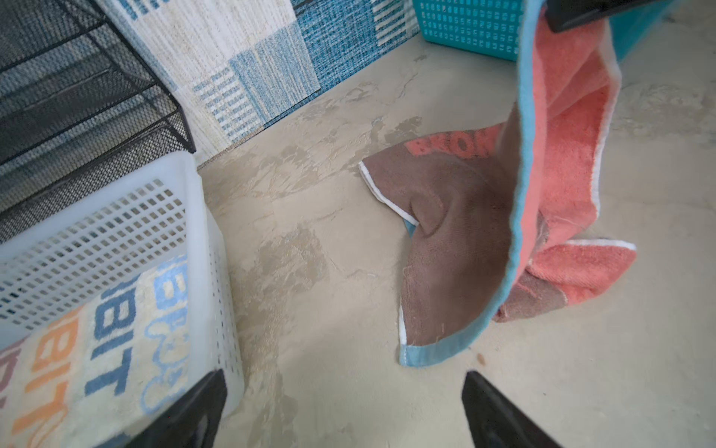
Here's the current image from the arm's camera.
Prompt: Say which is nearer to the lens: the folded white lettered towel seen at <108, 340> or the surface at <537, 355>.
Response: The surface at <537, 355> is closest.

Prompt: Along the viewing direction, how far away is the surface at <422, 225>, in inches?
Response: It's about 9.6 inches away.

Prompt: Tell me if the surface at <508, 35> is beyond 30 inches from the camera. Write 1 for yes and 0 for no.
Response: 0

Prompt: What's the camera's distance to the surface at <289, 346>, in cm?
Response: I'd estimate 23.6 centimeters.

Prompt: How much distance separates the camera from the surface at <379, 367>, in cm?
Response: Maybe 20.8 centimeters.

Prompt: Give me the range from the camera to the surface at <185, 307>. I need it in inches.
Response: Maybe 9.3 inches.

